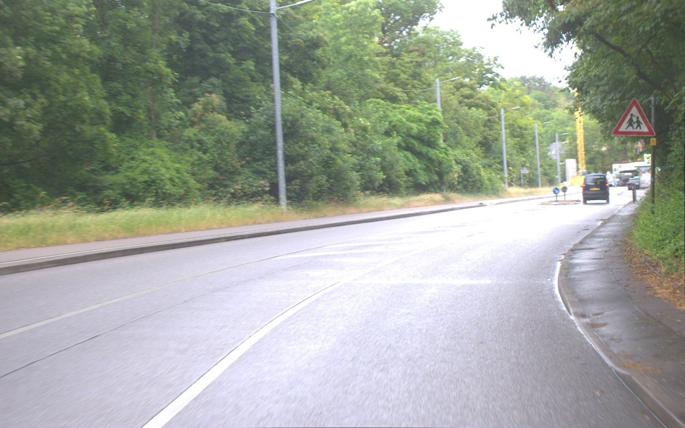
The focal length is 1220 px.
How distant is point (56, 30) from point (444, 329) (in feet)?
89.5

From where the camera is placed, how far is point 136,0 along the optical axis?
149ft

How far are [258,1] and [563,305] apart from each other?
3734cm

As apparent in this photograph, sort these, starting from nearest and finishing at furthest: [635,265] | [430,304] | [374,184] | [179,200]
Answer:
[430,304] < [635,265] < [179,200] < [374,184]

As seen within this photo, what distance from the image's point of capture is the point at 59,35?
3869 cm

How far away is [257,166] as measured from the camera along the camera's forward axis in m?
49.9

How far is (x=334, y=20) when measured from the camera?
2749 inches

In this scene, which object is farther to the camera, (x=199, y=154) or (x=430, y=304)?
(x=199, y=154)

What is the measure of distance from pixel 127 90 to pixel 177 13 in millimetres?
6365

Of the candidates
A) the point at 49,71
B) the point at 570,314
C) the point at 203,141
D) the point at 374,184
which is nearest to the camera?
the point at 570,314

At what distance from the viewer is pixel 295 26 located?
5625 cm

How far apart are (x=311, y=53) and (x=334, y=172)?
561 centimetres

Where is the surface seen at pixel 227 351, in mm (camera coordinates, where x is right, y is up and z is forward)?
(-1053, -1326, 11458)

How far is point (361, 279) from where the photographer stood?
1984cm

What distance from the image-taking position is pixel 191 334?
1265cm

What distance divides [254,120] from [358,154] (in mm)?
10376

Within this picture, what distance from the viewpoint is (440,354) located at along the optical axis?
453 inches

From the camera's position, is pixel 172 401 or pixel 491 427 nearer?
pixel 491 427

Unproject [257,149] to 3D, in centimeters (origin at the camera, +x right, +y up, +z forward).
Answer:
(-335, 243, 4977)

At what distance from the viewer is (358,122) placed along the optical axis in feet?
215

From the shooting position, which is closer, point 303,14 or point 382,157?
point 303,14

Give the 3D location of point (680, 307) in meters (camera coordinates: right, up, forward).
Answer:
(3.98, -1.13, 14.28)

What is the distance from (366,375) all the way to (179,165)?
34680mm
